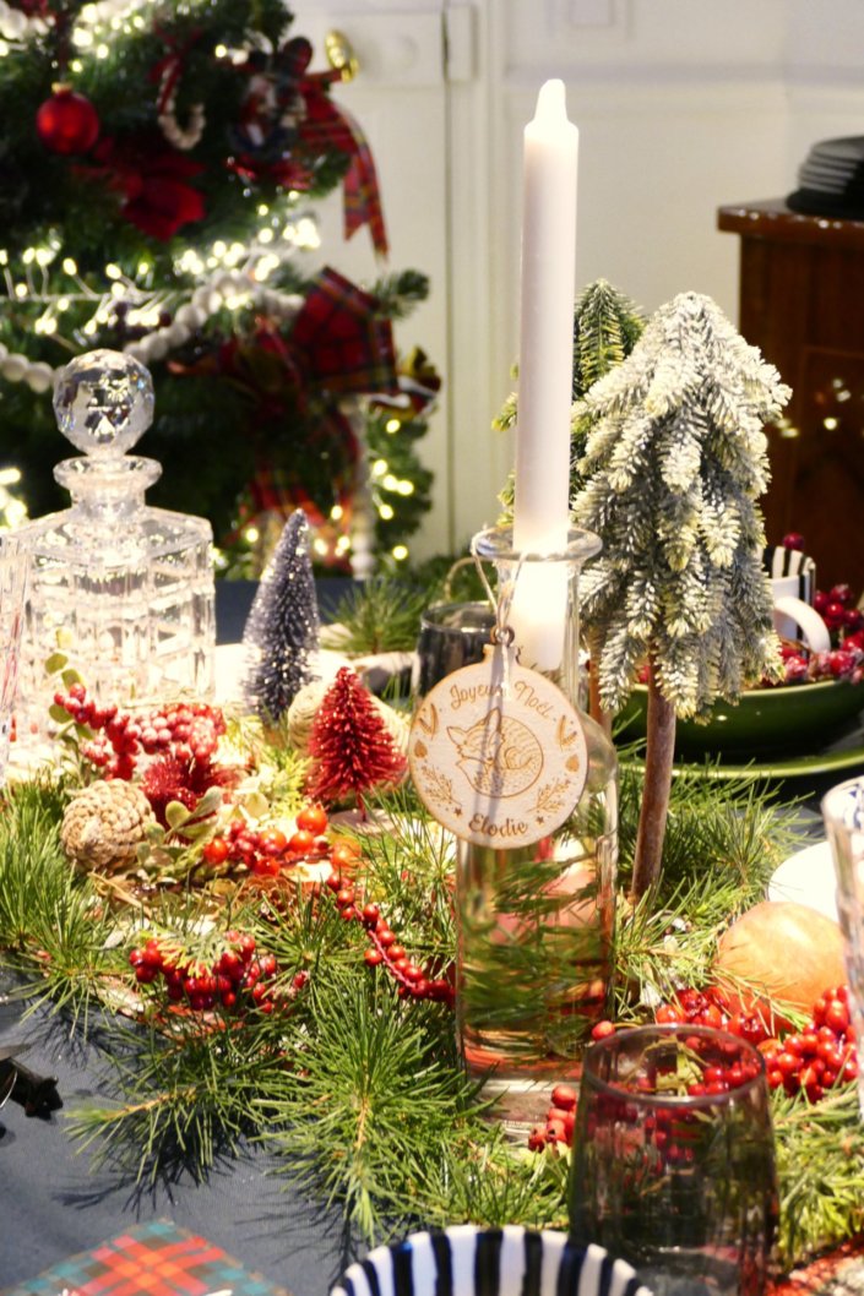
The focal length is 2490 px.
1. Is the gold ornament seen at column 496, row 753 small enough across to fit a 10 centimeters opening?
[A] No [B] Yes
B
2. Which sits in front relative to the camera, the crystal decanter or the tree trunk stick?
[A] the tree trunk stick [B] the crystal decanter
A
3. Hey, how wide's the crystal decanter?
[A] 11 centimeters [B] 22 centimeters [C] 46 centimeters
A
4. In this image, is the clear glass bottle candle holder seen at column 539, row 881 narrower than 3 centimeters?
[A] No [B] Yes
A
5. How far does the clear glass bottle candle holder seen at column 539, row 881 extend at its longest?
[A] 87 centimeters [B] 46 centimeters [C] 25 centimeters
C
